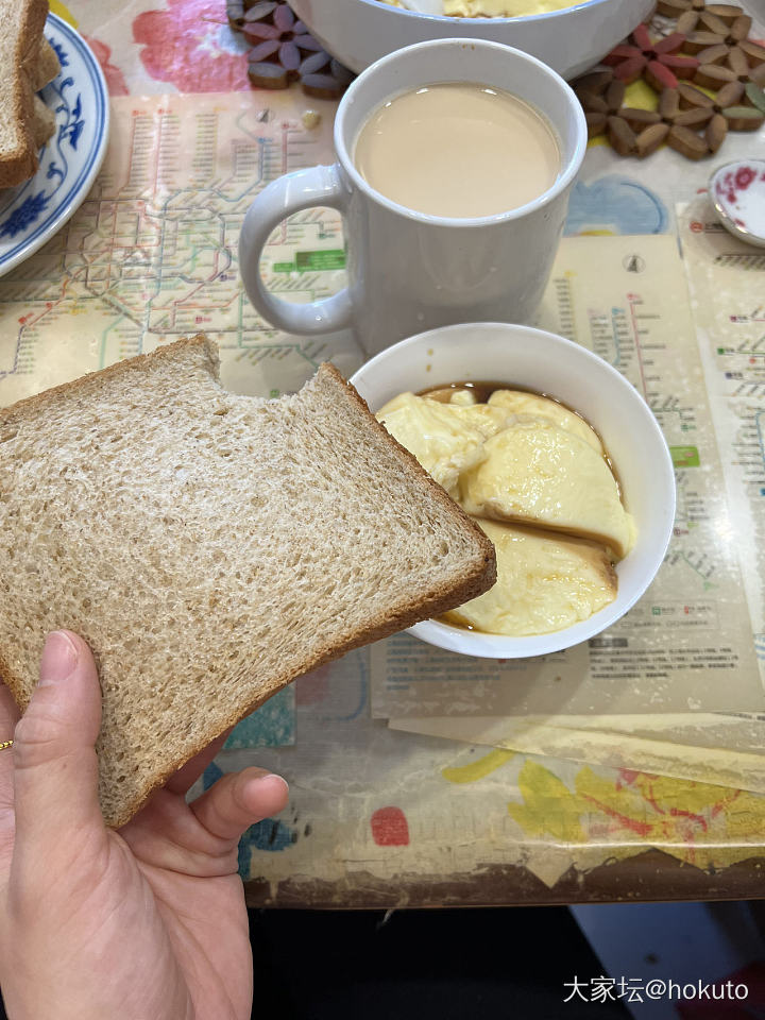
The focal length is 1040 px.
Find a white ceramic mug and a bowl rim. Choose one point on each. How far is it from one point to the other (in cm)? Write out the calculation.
White ceramic mug: at (421, 243), depth: about 34.1 cm
Bowl rim: at (588, 625), depth: about 33.4 cm
Difference across the image: about 13.5 cm
Depth difference = 34.1 - 33.4 = 0.7 cm
Total distance = sqrt(difference across the image^2 + depth difference^2) = sqrt(13.5^2 + 0.7^2) = 13.5 cm
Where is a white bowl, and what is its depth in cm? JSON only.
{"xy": [580, 395], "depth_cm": 37.6}
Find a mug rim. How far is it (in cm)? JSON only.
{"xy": [454, 219], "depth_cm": 33.2}
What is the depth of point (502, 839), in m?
0.359
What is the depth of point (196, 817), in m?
0.347
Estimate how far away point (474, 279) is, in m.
0.357
